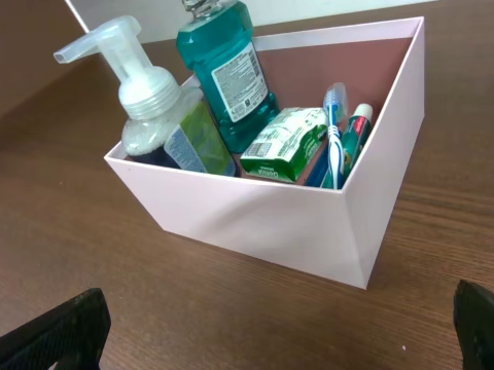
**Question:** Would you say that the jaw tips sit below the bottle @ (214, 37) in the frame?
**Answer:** Yes.

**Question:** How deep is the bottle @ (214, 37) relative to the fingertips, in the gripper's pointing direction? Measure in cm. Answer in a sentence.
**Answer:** Counting only the direction the gripper points, the bottle @ (214, 37) is ahead of the jaw tips by 24.1 centimeters.

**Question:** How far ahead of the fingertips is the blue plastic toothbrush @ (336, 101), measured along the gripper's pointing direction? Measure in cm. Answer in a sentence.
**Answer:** The forward distance from the fingertips along the gripper's axis to the blue plastic toothbrush @ (336, 101) is 24.1 centimeters.

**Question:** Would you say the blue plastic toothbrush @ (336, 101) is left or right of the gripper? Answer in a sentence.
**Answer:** The lateral correction needed for the blue plastic toothbrush @ (336, 101) is to the right.

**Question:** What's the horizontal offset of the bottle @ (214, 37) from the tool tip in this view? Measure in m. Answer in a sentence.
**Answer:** The horizontal offset in the image from the tool tip to the bottle @ (214, 37) is 0.047 meters to the left.

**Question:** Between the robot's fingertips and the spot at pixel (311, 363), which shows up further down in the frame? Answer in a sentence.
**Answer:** The spot at pixel (311, 363) is further down in the frame.

